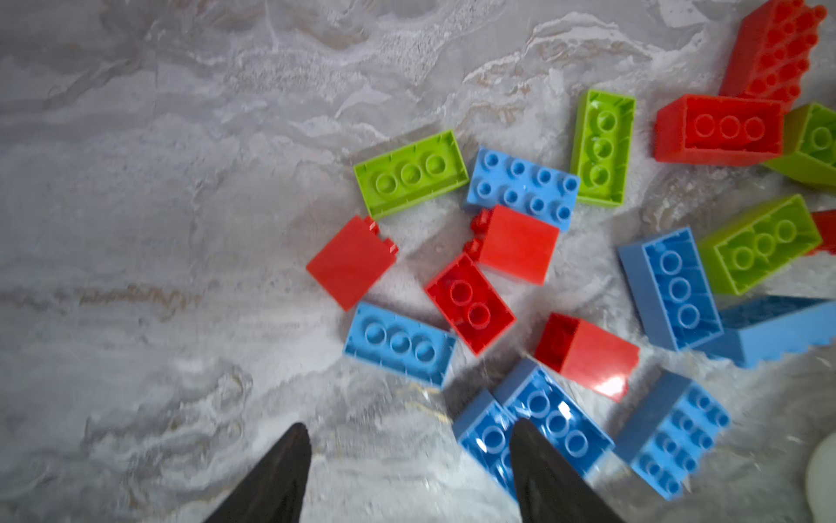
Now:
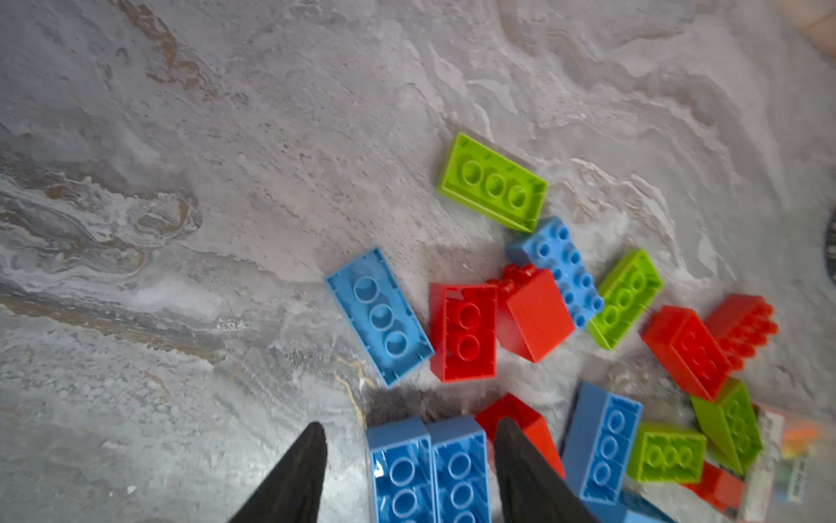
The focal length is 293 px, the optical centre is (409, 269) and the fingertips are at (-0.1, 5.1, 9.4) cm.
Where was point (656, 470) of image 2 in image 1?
[755, 268]
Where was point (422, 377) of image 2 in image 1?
[467, 357]
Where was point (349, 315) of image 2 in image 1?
[378, 360]
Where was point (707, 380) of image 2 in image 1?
[759, 141]
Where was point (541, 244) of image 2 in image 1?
[480, 185]
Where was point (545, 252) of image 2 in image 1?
[487, 189]
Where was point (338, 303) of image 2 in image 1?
[363, 359]
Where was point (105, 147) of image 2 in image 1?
[175, 381]
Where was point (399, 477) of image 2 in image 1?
[494, 443]
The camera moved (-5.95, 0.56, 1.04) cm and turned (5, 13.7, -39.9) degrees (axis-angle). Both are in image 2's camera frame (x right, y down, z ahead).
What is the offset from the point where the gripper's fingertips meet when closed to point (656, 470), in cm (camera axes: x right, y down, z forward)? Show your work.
Match in image 1: (755, 268)
Lens distortion: small
With the camera's turn undone = (755, 268) rotated by (-5, -13.7, 39.9) degrees = (564, 455)
Shift in x = 564 - 656 = -92 px
Pixels from centre = 564 - 409 = 155 px
Depth = (focal length * move right - pixels from centre * move ahead) / shift = (293 * (-5.95) - 155 * 1.04) / (-92) = (-1743.35 - 161.2) / (-92) = -1904.55 / (-92) = 20.7 cm
Right of the camera: about 17.6 cm
Down from the camera: about 13.3 cm
Offset = (right, down, depth) - fingertips = (17.6, 13.3, 20.7) - (-0.1, 5.1, 9.4) = (17.7, 8.2, 11.3) cm
Between the fingers? no
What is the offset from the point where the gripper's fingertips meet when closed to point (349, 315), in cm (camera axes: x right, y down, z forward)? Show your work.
Match in image 1: (378, 360)
Lens distortion: small
With the camera's turn undone = (378, 360) rotated by (-5, -13.7, 39.9) degrees = (240, 324)
Shift in x = 240 - 349 = -109 px
Pixels from centre = 240 - 409 = -169 px
Depth = (focal length * move right - pixels from centre * move ahead) / shift = (293 * (-5.95) - (-169) * 1.04) / (-109) = (-1743.35 - (-175.76)) / (-109) = -1567.59 / (-109) = 14.4 cm
Right of the camera = (x - centre x) * depth / focal length = (349 - 409) * 14.4 / 293 = -2.9 cm
Down from the camera = (y - centre y) * depth / focal length = (315 - 269) * 14.4 / 293 = 2.3 cm
Offset = (right, down, depth) - fingertips = (-2.9, 2.3, 14.4) - (-0.1, 5.1, 9.4) = (-2.8, -2.8, 5.0) cm
Between the fingers? no
